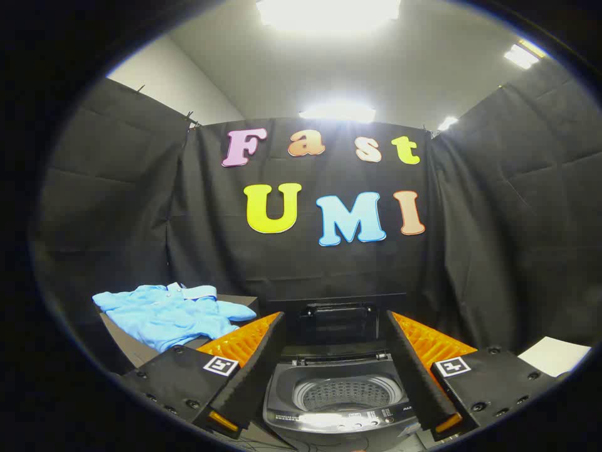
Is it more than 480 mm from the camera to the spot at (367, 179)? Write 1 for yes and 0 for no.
1
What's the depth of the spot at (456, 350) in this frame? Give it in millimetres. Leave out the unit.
67
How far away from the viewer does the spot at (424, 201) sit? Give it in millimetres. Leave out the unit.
1045
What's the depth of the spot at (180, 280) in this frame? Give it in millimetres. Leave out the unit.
957
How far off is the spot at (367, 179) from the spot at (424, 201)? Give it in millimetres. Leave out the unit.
381
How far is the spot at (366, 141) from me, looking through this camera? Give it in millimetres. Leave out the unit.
1206
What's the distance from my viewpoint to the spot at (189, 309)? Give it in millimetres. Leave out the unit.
313
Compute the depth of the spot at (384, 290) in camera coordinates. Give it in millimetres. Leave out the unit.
910
